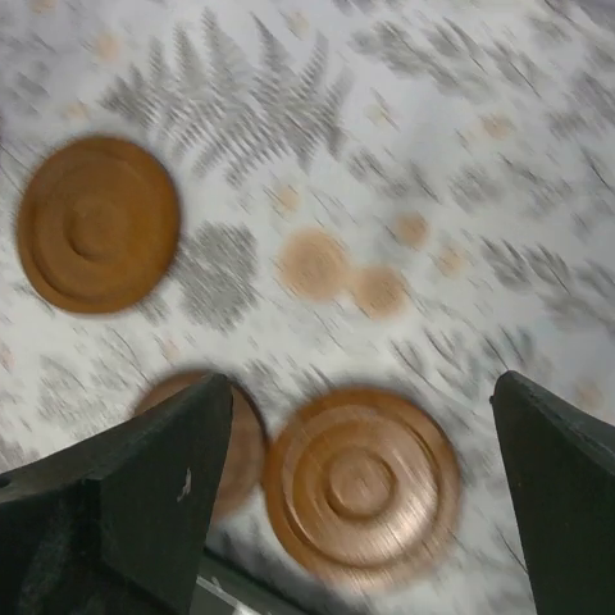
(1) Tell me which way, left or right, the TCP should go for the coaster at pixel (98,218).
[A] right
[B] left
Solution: [B] left
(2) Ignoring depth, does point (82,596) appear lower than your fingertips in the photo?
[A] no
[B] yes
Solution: [B] yes
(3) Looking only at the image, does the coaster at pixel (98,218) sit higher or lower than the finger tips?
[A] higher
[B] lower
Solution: [A] higher
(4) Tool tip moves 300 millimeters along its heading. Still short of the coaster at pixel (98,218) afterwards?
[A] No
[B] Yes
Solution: [A] No
